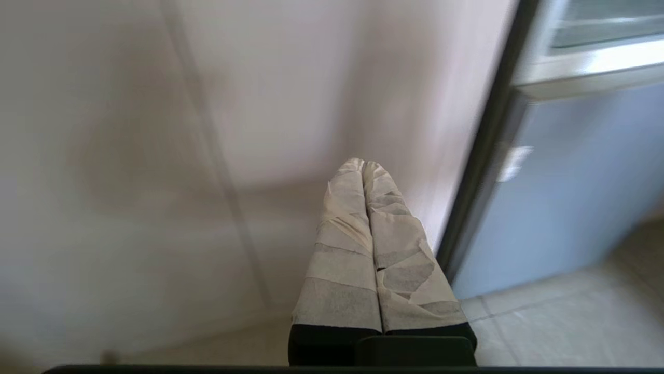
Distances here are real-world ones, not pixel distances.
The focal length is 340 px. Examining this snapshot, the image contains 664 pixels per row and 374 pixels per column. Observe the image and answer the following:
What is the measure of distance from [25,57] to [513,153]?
77.5cm

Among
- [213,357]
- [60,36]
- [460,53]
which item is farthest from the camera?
[213,357]

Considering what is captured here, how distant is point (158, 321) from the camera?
2.861 feet

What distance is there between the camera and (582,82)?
2.008ft

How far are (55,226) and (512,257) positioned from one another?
1.071m

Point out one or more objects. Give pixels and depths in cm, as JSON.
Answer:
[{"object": "cabinet door", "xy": [155, 156], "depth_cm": 54.5}]

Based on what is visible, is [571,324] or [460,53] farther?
[571,324]

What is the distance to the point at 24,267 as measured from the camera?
0.622m

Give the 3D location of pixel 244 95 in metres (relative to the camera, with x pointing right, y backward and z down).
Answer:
(-0.136, -0.515, -0.146)

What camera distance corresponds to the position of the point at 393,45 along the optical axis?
20.59 inches

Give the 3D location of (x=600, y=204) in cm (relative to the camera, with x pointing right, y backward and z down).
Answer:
(68.7, -85.7, 3.4)

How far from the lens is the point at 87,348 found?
33.06 inches

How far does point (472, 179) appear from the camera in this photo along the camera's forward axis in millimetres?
808

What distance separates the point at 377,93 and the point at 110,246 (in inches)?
22.92

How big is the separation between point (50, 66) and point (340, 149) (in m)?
0.435

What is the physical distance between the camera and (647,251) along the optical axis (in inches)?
48.24

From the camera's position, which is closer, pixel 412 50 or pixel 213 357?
pixel 412 50

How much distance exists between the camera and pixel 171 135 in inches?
20.80
